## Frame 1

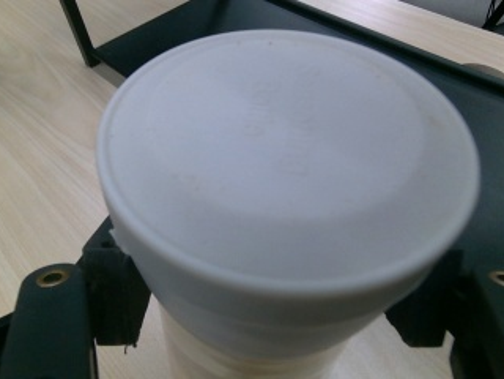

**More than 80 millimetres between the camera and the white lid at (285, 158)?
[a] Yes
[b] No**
[b] No

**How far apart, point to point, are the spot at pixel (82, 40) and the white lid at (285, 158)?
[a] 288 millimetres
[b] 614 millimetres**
[a] 288 millimetres

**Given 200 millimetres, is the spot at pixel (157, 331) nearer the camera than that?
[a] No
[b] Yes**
[b] Yes

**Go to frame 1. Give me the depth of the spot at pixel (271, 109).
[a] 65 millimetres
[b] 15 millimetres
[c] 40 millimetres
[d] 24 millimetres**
[a] 65 millimetres

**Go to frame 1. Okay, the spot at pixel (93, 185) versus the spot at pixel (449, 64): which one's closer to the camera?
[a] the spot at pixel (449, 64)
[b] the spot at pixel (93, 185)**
[b] the spot at pixel (93, 185)

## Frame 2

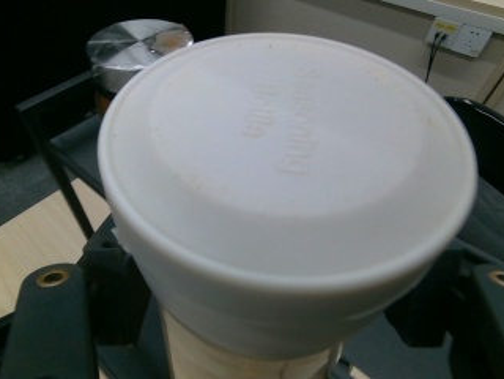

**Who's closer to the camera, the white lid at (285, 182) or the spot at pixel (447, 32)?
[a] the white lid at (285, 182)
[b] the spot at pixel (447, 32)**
[a] the white lid at (285, 182)

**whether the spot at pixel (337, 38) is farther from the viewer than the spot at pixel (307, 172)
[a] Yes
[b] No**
[a] Yes

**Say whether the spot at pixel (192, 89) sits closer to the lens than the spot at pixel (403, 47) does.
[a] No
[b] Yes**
[b] Yes

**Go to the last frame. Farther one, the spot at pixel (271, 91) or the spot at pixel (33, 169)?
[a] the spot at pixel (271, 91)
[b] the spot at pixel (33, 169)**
[b] the spot at pixel (33, 169)

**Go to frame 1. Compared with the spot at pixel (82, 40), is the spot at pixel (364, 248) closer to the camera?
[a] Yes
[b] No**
[a] Yes

